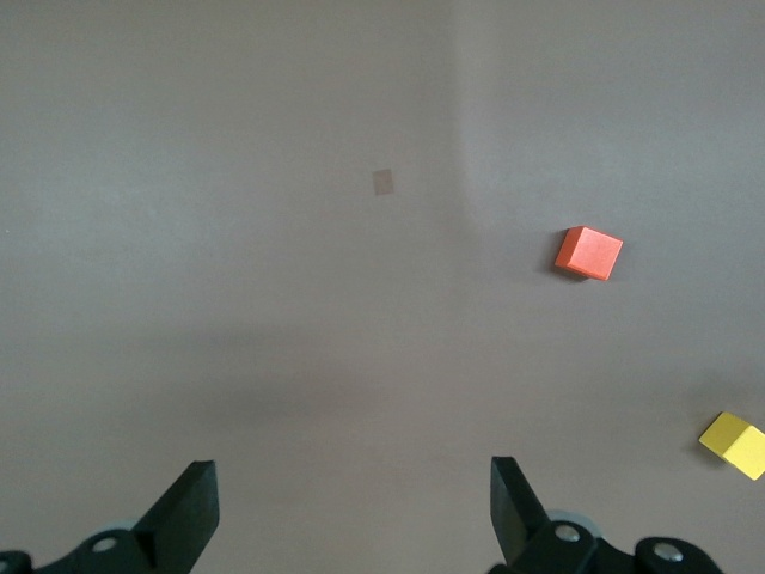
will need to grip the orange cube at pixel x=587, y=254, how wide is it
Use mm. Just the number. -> 63
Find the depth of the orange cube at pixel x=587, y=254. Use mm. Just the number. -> 526
